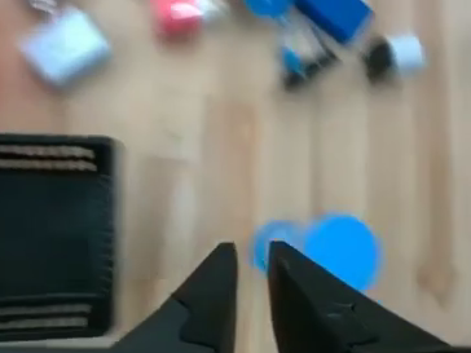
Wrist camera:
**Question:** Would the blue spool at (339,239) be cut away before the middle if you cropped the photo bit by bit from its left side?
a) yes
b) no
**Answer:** b

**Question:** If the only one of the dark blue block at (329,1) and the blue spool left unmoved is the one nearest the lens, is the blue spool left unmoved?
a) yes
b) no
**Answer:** a

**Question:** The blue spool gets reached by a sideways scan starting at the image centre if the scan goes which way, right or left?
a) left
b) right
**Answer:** b

